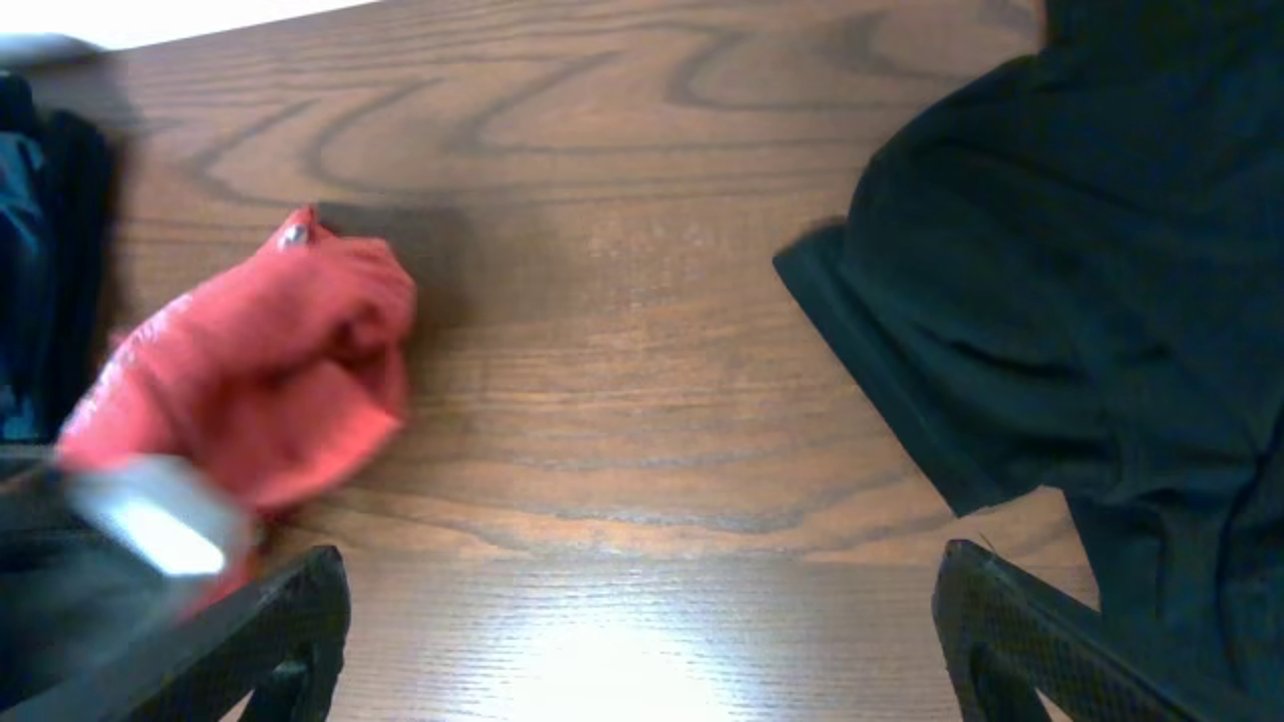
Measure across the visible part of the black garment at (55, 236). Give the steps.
Actual size ≈ 21.4 cm
Edge pixels: (55, 113), (55, 436)
Size in the image = 436 - 113 = 323 px
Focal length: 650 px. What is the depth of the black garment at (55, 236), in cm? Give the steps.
Distance = focal length · actual size / size in the image = 650 · 21.4 / 323 = 43.1 cm
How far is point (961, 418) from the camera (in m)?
0.298
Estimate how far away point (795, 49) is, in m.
0.358
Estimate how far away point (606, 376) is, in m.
0.356
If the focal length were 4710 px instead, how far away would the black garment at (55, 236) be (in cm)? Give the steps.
Distance = focal length · actual size / size in the image = 4710 · 21.4 / 323 = 312.1 cm
